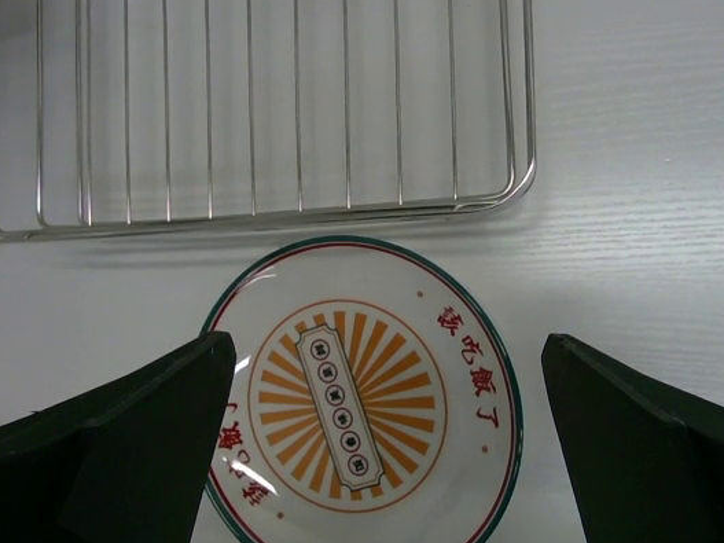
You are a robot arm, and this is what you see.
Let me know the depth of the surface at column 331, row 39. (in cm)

32.6 cm

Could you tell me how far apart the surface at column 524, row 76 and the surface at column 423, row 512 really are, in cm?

24.4 cm

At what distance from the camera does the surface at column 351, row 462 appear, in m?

0.314 m

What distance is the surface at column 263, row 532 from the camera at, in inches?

12.6 in

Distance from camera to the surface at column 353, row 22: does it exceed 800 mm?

no

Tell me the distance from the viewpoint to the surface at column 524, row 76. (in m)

0.287 m

